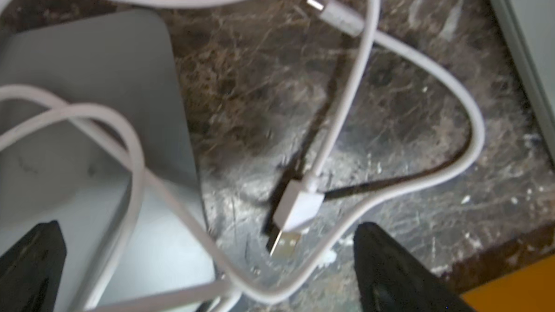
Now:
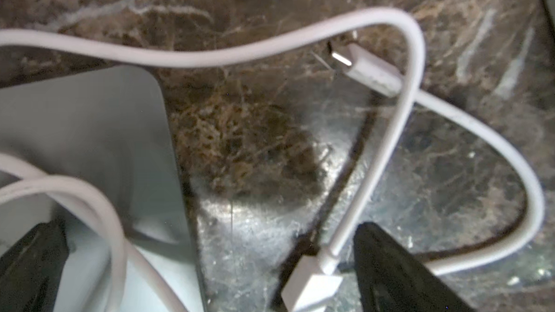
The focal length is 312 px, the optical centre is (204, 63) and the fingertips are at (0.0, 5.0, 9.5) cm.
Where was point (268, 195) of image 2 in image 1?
[258, 129]
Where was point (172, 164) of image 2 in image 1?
[179, 98]
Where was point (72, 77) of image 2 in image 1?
[92, 20]
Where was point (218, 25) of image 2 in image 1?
out of view
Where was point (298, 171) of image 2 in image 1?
[283, 107]
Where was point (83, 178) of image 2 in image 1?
[106, 104]
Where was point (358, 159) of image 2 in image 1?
[333, 95]
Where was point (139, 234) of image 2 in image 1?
[151, 160]
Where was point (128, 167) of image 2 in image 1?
[141, 102]
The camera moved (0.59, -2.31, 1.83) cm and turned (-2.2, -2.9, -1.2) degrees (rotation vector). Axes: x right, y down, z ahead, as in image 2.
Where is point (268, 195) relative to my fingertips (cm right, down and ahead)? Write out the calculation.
In image 1: (258, 129)
Lens distortion: small
Without the rotation = (258, 129) rotated by (2.2, 2.9, 1.2) degrees = (273, 118)
Disparity in y = 118 - 195 = -77 px
Pixels from centre = 118 - 63 = 55 px
Depth = (focal length × move down - pixels from centre × move ahead) / disparity = (312 × (-2.31) - 55 × 1.83) / (-77) = (-720.72 - 100.65) / (-77) = -821.37 / (-77) = 10.7 cm
Right of the camera ≈ 2.2 cm
Down from the camera ≈ 4.2 cm
Offset = (right, down, depth) - fingertips = (2.2, 4.2, 10.7) - (0.0, 5.0, 9.5) = (2.2, -0.8, 1.2) cm
Between the fingers? maybe
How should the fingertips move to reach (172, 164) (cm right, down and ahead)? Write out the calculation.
In image 1: (179, 98)
Lens distortion: small
Without the rotation = (179, 98) rotated by (2.2, 2.9, 1.2) degrees = (194, 85)
Disparity in y = 85 - 164 = -79 px
Pixels from centre = 85 - 63 = 22 px
Depth = (focal length × move down - pixels from centre × move ahead) / disparity = (312 × (-2.31) - 22 × 1.83) / (-79) = (-720.72 - 40.26) / (-79) = -760.98 / (-79) = 9.6 cm
Right of the camera ≈ -1.0 cm
Down from the camera ≈ 2.9 cm
Offset = (right, down, depth) - fingertips = (-1.0, 2.9, 9.6) - (0.0, 5.0, 9.5) = (-1.0, -2.1, 0.1) cm
Between the fingers? no
